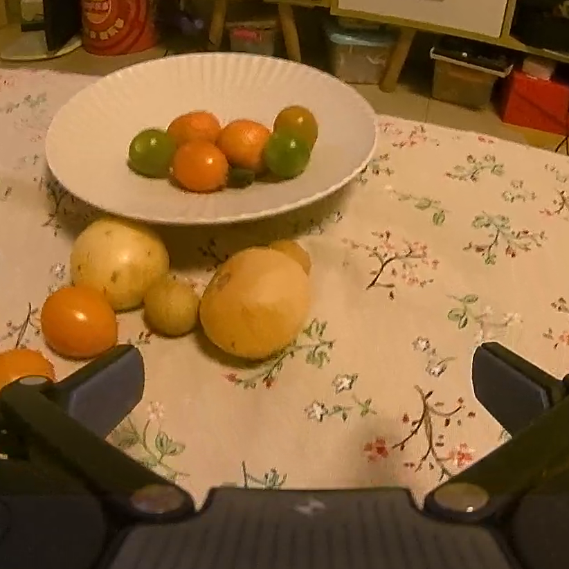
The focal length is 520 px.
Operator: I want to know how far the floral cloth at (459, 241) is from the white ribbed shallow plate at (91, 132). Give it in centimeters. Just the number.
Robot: 24.6
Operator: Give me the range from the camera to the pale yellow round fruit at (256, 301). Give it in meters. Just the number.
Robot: 0.212
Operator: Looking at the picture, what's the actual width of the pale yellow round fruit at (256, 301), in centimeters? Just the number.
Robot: 4.6
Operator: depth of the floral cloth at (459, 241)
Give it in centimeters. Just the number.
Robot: 29.5
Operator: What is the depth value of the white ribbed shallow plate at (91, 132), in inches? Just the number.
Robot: 12.6
